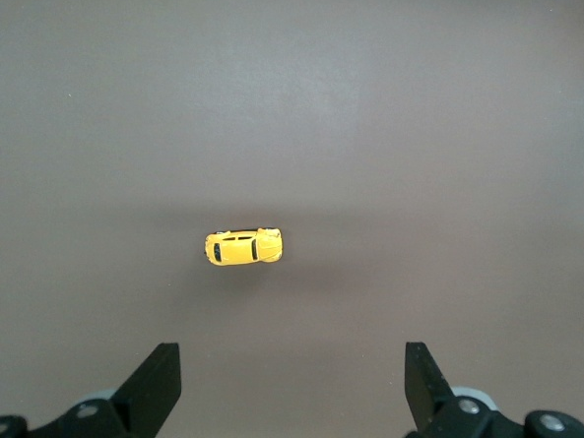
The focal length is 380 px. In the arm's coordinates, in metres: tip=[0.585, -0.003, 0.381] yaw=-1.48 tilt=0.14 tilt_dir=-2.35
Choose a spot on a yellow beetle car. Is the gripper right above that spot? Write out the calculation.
Yellow beetle car: pixel (250, 245)
Spot straight below the gripper: (285, 196)
Offset right in the picture ≈ -0.049 m
Offset up in the picture ≈ -0.058 m
Picture right, in the arm's axes = (cos(yaw), sin(yaw)) = (cos(-1.48), sin(-1.48)) = (0.091, -0.996)
Picture up, in the arm's axes = (-sin(yaw), cos(yaw)) = (0.996, 0.091)
Move = offset right * picture right + offset up * picture up = -0.049 * (0.091, -0.996) + (-0.058) * (0.996, 0.091) = (-0.062, 0.044) m
Goal = tip + move = (0.585, -0.003) + (-0.062, 0.044) = (0.523, 0.041) m
Length of the move = sqrt((-0.062)^2 + 0.044^2) = 0.076 m
Lined up (within 0.02 m)? 0.076 >= 0.02, so no
